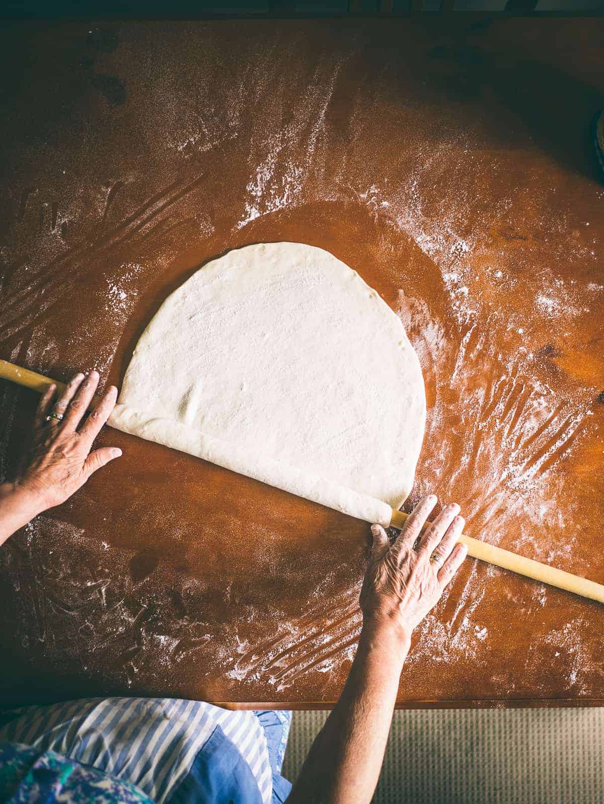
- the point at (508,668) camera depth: 0.673 meters
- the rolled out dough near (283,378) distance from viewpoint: 0.675 meters
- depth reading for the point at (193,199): 0.701 meters
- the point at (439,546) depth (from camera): 0.648 meters
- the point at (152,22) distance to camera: 0.706 meters
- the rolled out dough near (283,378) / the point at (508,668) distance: 0.424 meters
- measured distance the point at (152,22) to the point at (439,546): 0.706 meters
